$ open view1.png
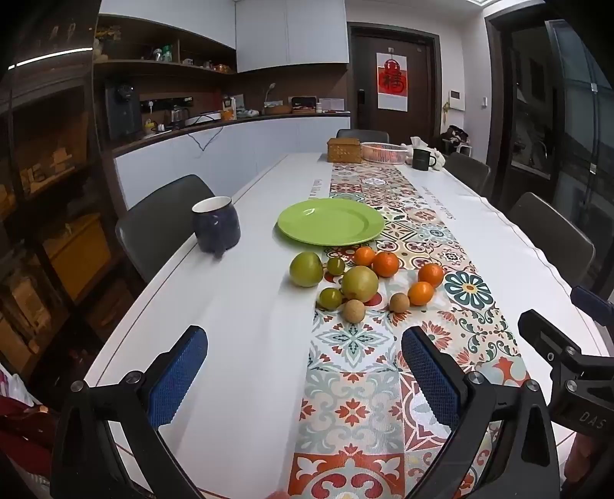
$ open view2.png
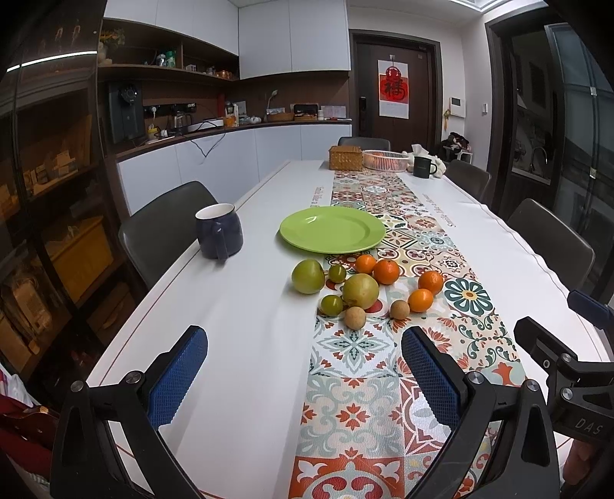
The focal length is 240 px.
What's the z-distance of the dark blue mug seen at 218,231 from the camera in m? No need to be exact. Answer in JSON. {"value_m": 0.38}
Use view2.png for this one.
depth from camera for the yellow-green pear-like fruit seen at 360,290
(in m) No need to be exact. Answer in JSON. {"value_m": 0.29}
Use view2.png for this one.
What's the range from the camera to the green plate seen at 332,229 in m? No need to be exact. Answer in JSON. {"value_m": 0.51}
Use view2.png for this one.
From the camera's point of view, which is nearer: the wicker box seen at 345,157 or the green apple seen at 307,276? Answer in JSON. {"value": "green apple"}
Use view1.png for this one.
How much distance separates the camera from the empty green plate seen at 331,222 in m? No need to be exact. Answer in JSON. {"value_m": 0.50}
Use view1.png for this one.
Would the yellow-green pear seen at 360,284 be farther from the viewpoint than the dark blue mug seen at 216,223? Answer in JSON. {"value": false}
